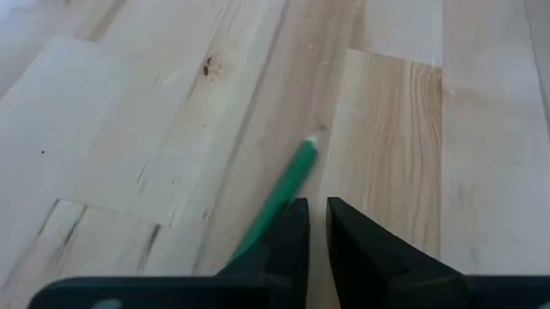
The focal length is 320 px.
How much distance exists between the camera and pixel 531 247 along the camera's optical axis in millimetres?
107

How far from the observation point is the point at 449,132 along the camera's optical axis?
0.128 m

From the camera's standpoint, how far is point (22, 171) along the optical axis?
11.9 centimetres

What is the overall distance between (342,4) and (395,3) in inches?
1.09

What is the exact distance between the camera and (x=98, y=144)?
0.124 m

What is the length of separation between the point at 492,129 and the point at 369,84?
2.08 inches

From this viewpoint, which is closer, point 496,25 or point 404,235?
point 404,235

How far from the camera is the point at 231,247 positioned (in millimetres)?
107

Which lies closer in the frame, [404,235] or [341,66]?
[404,235]

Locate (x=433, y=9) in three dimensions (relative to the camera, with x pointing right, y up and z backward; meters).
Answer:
(0.081, 0.074, -0.161)

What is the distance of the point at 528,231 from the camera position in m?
0.110

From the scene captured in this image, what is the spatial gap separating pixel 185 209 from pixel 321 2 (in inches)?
4.76

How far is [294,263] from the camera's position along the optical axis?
0.210 feet

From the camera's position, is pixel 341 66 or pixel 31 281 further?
pixel 341 66

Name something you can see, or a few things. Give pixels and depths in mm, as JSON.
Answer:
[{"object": "green pencil", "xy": [286, 187], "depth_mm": 116}]

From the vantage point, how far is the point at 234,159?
4.80 inches

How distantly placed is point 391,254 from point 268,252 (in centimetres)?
2.5

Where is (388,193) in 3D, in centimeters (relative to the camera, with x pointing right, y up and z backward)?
(4.1, -1.4, -11.6)
